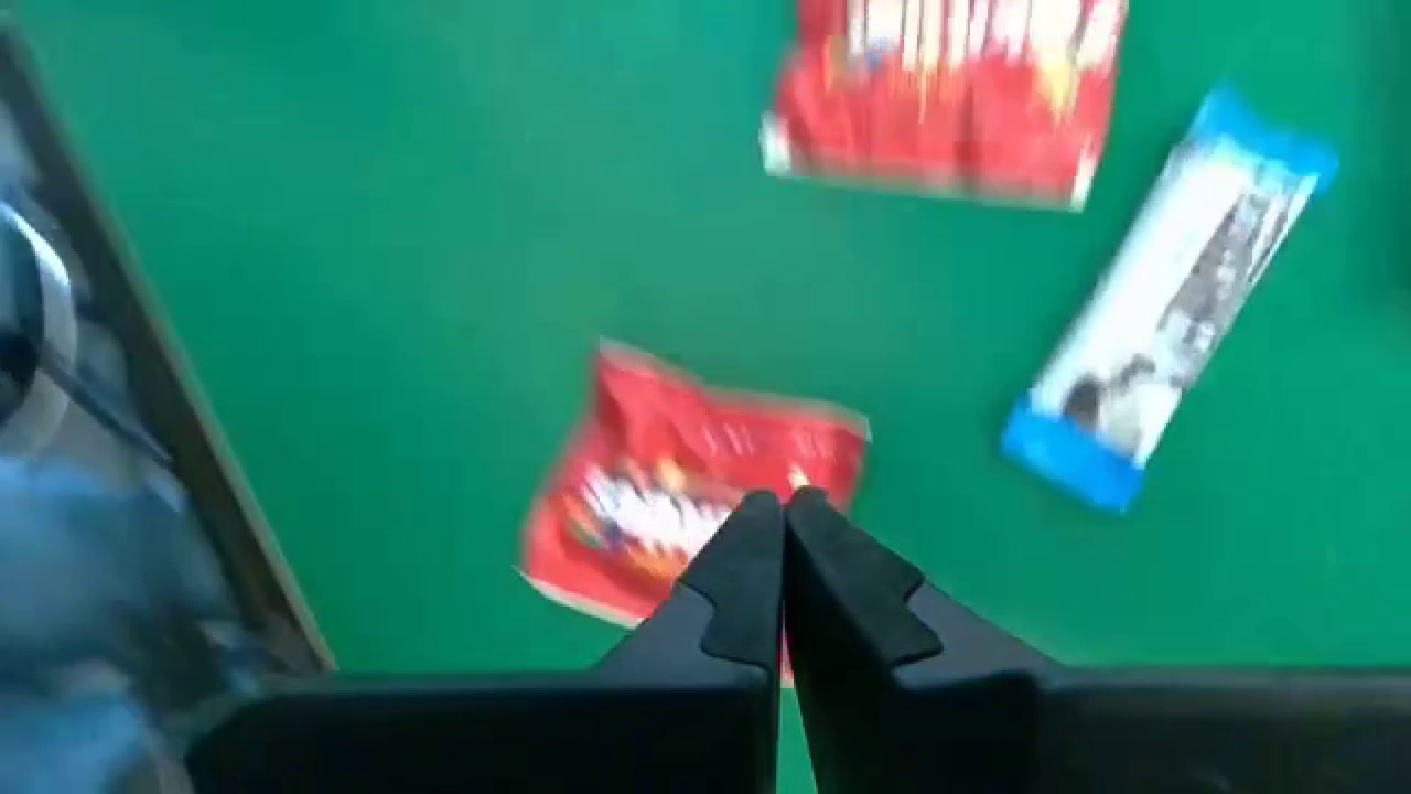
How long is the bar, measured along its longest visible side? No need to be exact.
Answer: The real-world length of the bar comes to approximately 0.10 meters.
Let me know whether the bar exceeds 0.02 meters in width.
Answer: yep
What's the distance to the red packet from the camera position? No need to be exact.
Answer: In this image, the depth of the red packet is roughly 0.19 meters.
